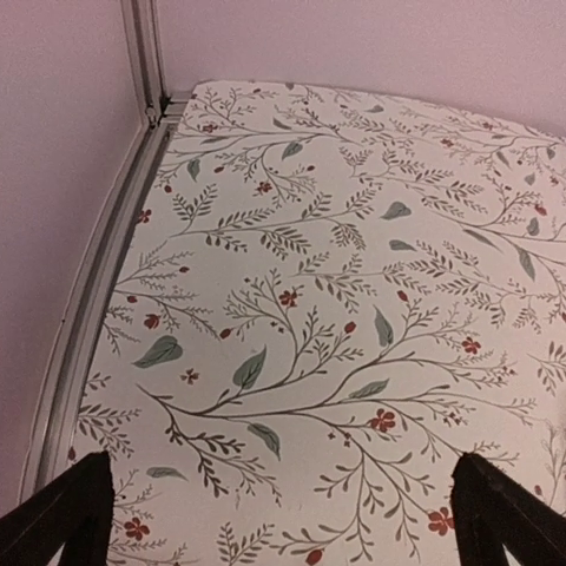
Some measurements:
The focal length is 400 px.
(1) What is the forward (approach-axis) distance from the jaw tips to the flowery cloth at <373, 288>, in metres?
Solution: 0.200
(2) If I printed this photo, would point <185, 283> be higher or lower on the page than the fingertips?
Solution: Higher.
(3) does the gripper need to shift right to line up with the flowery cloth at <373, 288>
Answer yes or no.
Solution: Yes.
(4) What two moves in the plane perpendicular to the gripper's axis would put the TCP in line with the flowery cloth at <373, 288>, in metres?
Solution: right by 0.067, down by 0.047
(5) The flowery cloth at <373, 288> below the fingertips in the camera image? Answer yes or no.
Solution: No.
